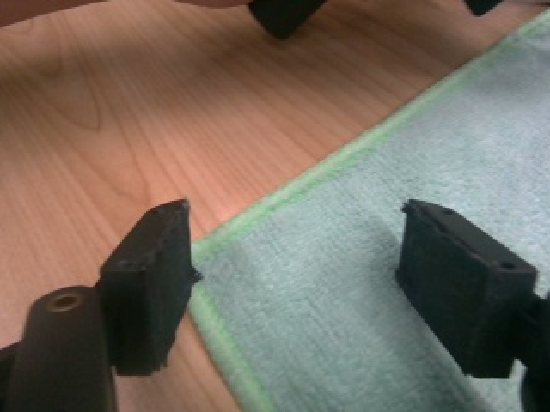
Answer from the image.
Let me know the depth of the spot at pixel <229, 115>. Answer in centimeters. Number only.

14.1

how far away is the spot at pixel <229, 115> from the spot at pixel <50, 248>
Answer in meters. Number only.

0.076

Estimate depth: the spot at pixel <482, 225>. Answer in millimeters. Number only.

118

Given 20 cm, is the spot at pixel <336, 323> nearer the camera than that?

Yes

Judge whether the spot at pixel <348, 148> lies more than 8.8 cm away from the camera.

Yes

